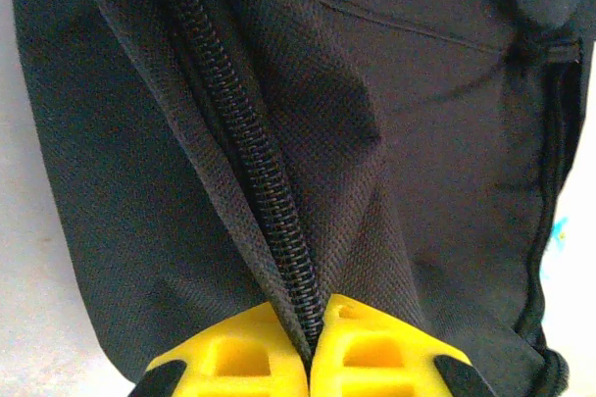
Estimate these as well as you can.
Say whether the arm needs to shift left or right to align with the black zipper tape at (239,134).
Left

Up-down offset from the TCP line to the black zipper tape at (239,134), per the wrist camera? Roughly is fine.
Up by 4 cm

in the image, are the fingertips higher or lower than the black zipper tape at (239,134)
Lower

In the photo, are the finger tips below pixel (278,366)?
No

